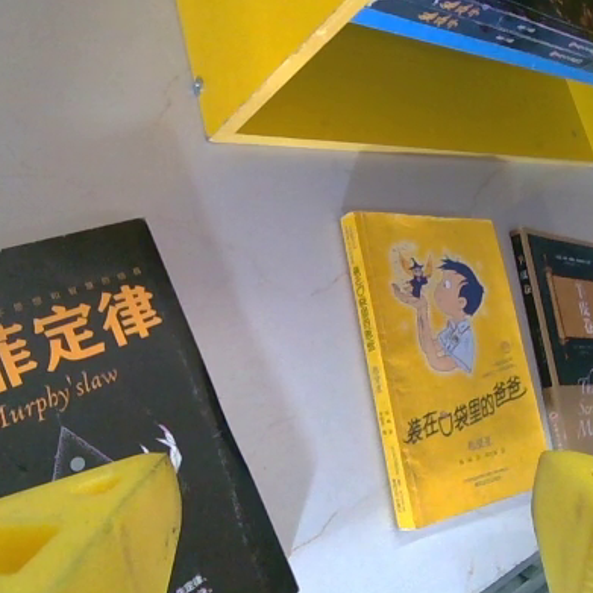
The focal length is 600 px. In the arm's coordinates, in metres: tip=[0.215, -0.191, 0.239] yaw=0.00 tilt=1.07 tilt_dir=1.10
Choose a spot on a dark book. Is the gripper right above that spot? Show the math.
Dark book: at (37, 363)
Spot straight below the gripper: (24, 525)
Gap right in the image ~ -0.012 m (measured in the arm's xy plane; from this camera angle, the point appears right of the landing spot)
Gap up in the image ~ 0.065 m
Image right, in the arm's axes = (cos(yaw), sin(yaw)) = (cos(0.00), sin(0.00)) = (1.000, 0.000)
Image up, in the arm's axes = (-sin(yaw), cos(yaw)) = (0.000, 1.000)
Move = gap right * image right + gap up * image up = -0.012 * (1.000, 0.000) + 0.065 * (0.000, 1.000) = (-0.012, 0.065) m
Target = tip + move = (0.215, -0.191) + (-0.012, 0.065) = (0.203, -0.126) m
Distance to move = sqrt((-0.012)**2 + 0.065**2) = 0.066 m
Lined up (within 0.02 m)? 0.066 >= 0.02, so no
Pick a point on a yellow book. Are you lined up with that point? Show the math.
Yellow book: at (461, 434)
Spot straight below the gripper: (24, 525)
Gap right in the image ~ 0.259 m
Gap up in the image ~ 0.060 m
Image right, in the arm's axes = (cos(yaw), sin(yaw)) = (cos(0.00), sin(0.00)) = (1.000, 0.000)
Image up, in the arm's axes = (-sin(yaw), cos(yaw)) = (0.000, 1.000)
Move = gap right * image right + gap up * image up = 0.259 * (1.000, 0.000) + 0.060 * (0.000, 1.000) = (0.259, 0.060) m
Target = tip + move = (0.215, -0.191) + (0.259, 0.060) = (0.474, -0.131) m
Distance to move = sqrt(0.259**2 + 0.060**2) = 0.266 m
Lined up (within 0.02 m)? 0.266 >= 0.02, so no
